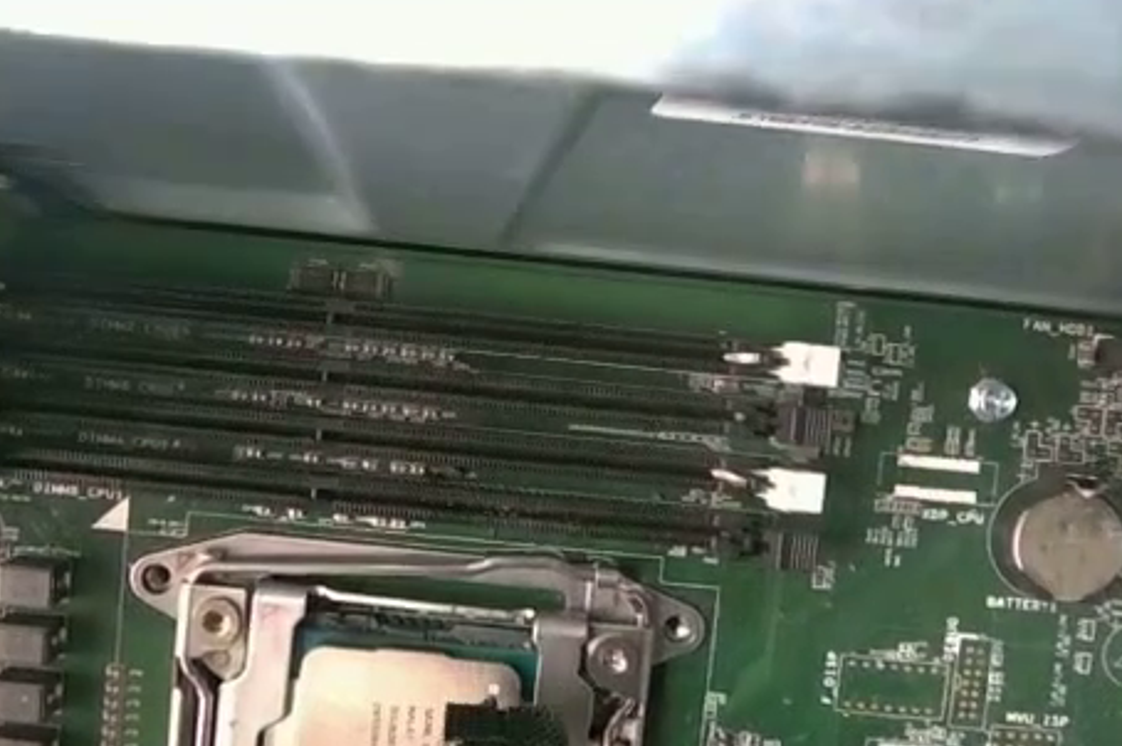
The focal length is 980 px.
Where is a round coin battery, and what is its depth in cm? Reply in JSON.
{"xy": [1056, 542], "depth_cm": 17.2}
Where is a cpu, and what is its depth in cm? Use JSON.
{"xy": [374, 717], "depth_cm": 17.1}
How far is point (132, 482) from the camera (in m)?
0.177
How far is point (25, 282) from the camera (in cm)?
17.5
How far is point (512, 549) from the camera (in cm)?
17.6
